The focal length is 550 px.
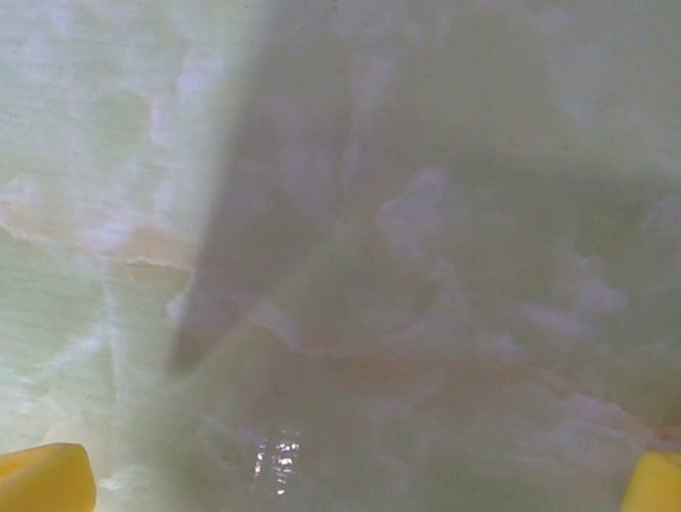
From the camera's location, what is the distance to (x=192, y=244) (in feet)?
0.322

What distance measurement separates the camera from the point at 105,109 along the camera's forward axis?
0.324ft

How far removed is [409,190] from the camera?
91mm

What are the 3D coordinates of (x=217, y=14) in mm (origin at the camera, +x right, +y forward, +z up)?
(-21, 94, 41)

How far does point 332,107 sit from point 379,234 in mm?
23

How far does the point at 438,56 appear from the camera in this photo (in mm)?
89

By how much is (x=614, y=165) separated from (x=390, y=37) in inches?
1.63

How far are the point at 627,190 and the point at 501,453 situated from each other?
0.158 ft

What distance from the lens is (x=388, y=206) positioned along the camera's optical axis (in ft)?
0.302

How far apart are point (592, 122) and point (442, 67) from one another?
0.083ft

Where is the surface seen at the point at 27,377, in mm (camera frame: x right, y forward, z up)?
(-60, 105, -23)

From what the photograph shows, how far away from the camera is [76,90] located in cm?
9.9

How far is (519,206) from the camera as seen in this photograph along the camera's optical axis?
89 mm

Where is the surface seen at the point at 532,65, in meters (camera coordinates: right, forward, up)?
(0.031, 0.087, 0.030)

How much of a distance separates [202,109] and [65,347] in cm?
5.1

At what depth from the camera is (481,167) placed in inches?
3.52

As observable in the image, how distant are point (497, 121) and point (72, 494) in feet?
0.300

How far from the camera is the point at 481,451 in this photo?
0.305 ft
